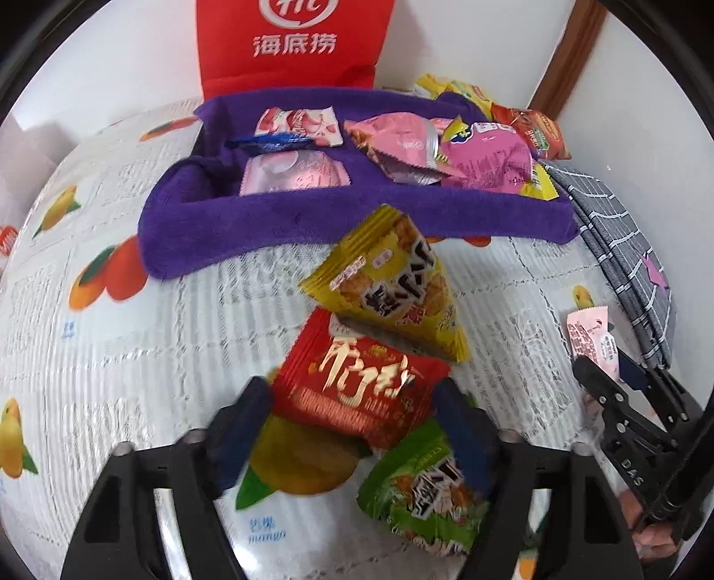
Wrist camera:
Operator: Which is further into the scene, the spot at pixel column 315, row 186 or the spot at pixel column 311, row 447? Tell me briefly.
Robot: Farther: the spot at pixel column 315, row 186
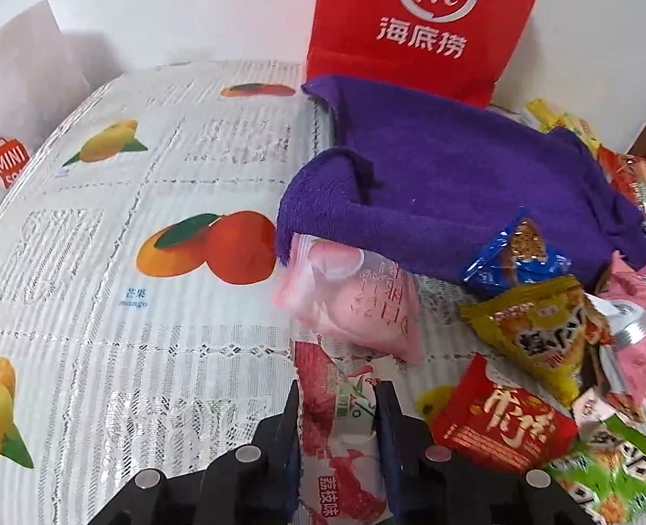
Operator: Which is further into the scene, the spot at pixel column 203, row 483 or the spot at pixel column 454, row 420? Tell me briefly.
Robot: Farther: the spot at pixel column 454, row 420
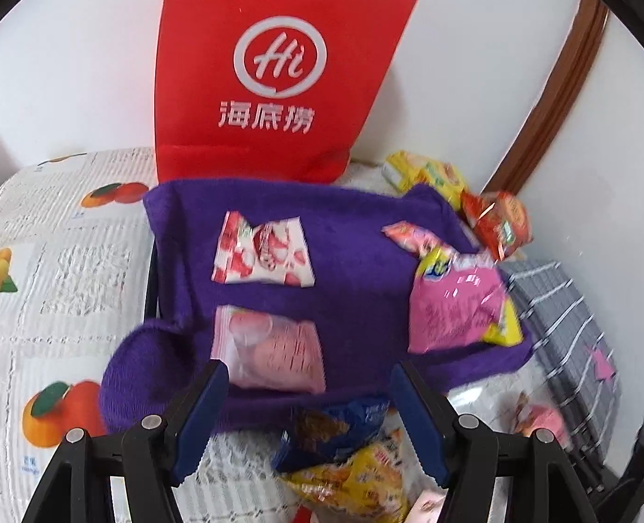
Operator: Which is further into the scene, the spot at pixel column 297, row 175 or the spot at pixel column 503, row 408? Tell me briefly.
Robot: Farther: the spot at pixel column 297, row 175
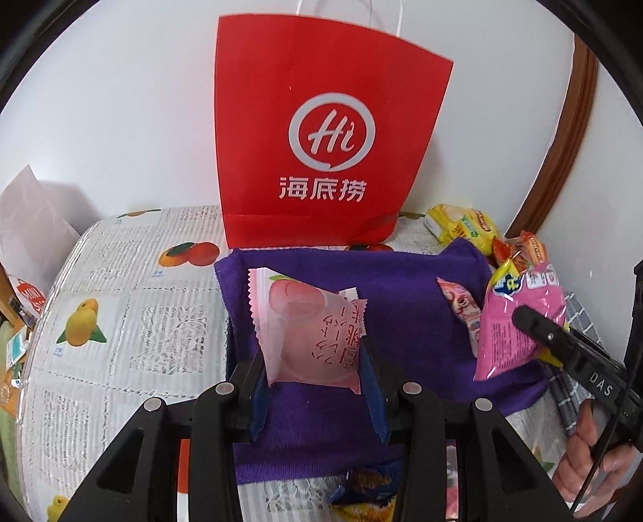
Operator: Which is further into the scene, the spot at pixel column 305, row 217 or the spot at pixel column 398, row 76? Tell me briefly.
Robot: Farther: the spot at pixel column 305, row 217
